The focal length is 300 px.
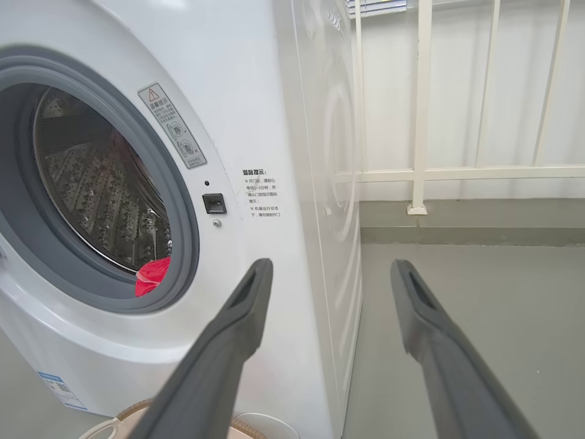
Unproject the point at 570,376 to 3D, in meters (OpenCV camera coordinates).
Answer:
(0.567, 0.319, 0.518)

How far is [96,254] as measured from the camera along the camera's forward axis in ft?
1.755

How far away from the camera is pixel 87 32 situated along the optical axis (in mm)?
288

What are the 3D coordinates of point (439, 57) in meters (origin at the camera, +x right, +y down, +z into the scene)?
(0.517, -0.575, 1.043)

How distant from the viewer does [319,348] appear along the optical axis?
348 millimetres

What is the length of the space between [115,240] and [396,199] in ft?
3.479

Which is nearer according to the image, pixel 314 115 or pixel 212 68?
pixel 212 68

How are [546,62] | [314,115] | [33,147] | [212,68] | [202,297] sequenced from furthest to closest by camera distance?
[546,62] > [33,147] > [202,297] > [314,115] > [212,68]

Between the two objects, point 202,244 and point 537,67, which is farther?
point 537,67

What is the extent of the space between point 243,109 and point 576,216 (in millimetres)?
1275

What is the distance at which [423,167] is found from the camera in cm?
111.4

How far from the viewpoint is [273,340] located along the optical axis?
0.359m

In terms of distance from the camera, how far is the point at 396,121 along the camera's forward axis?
45.13 inches

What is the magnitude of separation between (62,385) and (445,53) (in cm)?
141.3

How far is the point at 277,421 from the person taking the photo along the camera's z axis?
0.433 m

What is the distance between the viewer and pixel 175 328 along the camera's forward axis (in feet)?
1.419

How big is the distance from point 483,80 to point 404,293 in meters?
1.235

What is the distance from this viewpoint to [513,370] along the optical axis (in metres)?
0.560

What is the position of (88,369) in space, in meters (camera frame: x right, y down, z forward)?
(-0.355, 0.262, 0.523)

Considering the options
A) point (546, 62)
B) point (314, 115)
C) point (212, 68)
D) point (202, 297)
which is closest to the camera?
point (212, 68)

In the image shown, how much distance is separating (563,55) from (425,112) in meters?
0.469

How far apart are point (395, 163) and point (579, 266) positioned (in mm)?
715
